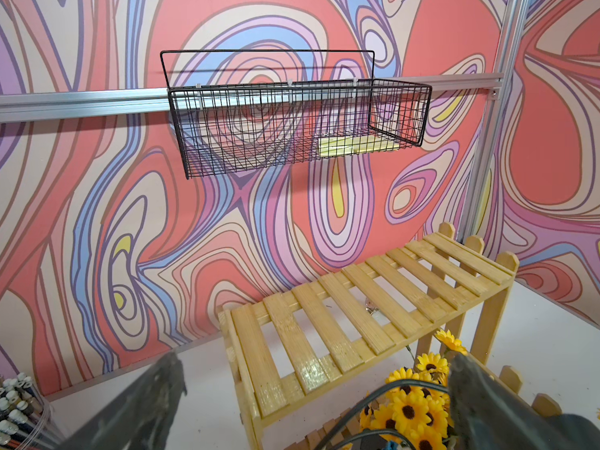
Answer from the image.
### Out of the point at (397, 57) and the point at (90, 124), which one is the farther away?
The point at (397, 57).

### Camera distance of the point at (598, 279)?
574 mm.

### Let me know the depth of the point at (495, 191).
748 mm.

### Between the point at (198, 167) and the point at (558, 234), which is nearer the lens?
The point at (198, 167).

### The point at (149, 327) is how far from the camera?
561 mm.

